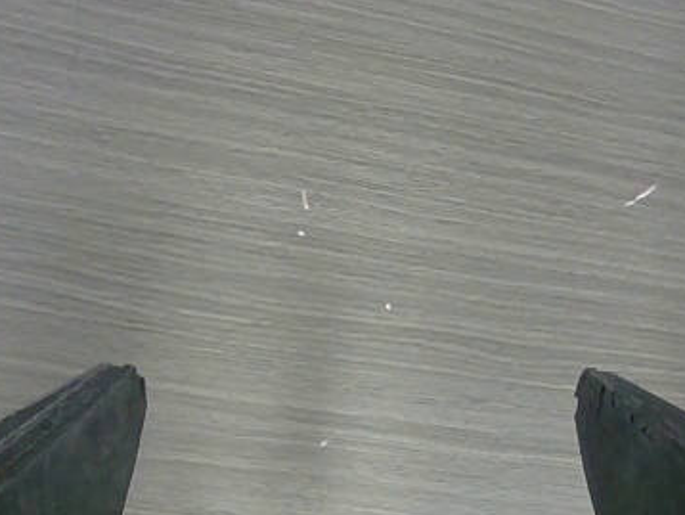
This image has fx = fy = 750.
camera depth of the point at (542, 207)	0.40 metres
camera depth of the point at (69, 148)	0.36 metres
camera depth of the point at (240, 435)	0.34 metres
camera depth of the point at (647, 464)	0.11 metres
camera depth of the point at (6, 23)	0.38 metres
